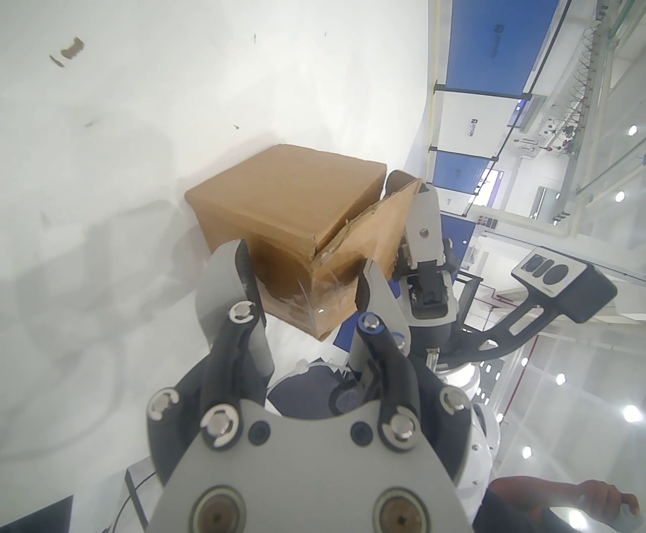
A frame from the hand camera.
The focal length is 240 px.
[INFO] estimated 3D distance, the spot at pixel (316,254) to the spot at pixel (354,201): 3.6 cm
[INFO] depth of the spot at pixel (460,436): 6.3 cm
[INFO] less depth (the spot at pixel (329,137) vs the spot at pixel (292,188)): the spot at pixel (292,188)
[INFO] depth of the spot at pixel (389,32): 25.9 cm
[INFO] depth to the spot at pixel (169,109): 10.4 cm
